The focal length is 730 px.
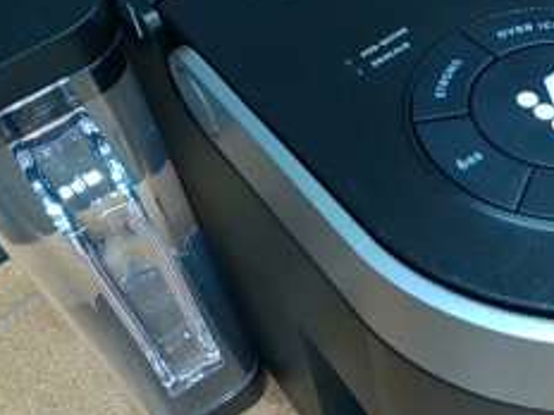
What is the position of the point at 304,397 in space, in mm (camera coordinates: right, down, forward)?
(14, 98, 379)

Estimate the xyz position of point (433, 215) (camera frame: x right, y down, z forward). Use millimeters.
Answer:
(34, 2, 159)

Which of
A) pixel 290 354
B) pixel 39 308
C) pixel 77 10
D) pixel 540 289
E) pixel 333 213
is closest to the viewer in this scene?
pixel 540 289

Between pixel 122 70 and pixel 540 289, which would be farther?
pixel 122 70

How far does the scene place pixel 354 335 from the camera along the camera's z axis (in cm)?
20.9

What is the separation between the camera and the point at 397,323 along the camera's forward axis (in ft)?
0.549

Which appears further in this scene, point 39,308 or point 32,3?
point 39,308

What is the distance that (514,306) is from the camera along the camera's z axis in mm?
145

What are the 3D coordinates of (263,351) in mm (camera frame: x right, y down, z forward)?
(-8, 82, 417)

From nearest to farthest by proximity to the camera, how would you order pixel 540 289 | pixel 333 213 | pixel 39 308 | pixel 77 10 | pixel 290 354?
1. pixel 540 289
2. pixel 333 213
3. pixel 77 10
4. pixel 290 354
5. pixel 39 308

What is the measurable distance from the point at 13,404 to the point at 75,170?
1.051 feet

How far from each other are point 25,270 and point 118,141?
7.5cm

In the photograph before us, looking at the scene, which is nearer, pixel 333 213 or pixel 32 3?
pixel 333 213

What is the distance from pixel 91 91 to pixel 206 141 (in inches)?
1.74

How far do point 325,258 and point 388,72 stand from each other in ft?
0.164

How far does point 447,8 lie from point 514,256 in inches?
3.11

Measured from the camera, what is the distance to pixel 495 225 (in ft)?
0.508

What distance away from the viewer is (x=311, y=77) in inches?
7.51

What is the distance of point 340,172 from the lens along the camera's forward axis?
171 millimetres

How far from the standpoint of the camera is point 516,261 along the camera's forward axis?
149 mm

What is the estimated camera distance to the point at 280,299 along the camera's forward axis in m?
0.279

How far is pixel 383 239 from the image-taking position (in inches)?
6.22
